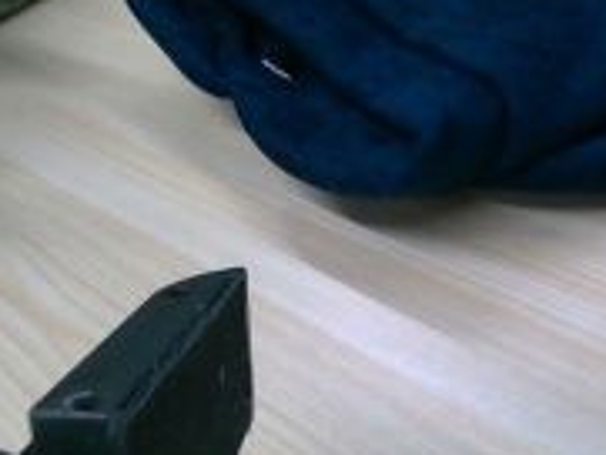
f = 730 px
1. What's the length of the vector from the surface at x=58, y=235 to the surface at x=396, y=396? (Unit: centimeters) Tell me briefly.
The Euclidean distance from the surface at x=58, y=235 to the surface at x=396, y=396 measures 13.4 cm.
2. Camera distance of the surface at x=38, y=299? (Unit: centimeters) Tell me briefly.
The z-distance from the camera to the surface at x=38, y=299 is 22.5 cm.
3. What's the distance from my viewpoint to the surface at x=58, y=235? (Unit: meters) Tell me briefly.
The depth of the surface at x=58, y=235 is 0.246 m.
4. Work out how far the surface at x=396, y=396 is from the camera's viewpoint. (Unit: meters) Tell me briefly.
The range from the camera to the surface at x=396, y=396 is 0.160 m.
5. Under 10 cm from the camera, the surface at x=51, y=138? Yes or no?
No
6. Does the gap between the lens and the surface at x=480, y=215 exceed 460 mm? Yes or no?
No
